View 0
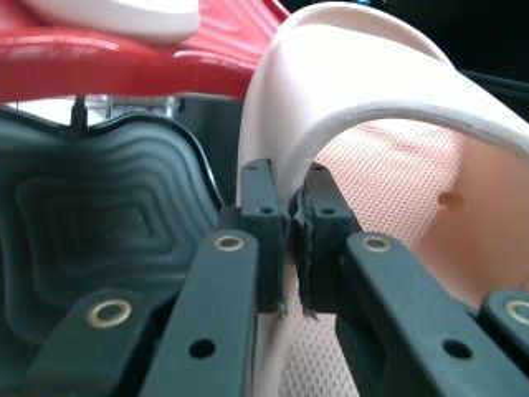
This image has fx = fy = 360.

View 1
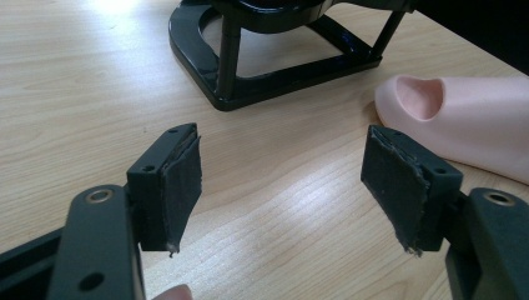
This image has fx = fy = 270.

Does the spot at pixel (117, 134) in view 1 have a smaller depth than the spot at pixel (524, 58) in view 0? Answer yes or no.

Yes

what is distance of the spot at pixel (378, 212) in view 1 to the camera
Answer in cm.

~22.8 cm

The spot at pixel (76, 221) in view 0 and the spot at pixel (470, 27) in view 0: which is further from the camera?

The spot at pixel (470, 27) in view 0

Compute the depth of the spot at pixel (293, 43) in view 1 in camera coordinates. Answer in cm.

~38.6 cm

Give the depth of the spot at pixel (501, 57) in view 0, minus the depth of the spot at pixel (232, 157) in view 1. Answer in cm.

78.2 cm

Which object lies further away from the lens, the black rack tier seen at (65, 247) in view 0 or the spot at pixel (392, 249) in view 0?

The black rack tier seen at (65, 247) in view 0

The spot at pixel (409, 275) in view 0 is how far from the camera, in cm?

~6.7 cm

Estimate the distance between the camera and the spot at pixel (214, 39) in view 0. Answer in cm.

~22.0 cm

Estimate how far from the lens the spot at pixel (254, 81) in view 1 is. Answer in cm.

~29.1 cm

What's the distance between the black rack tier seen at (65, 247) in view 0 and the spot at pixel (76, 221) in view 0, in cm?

~2.9 cm

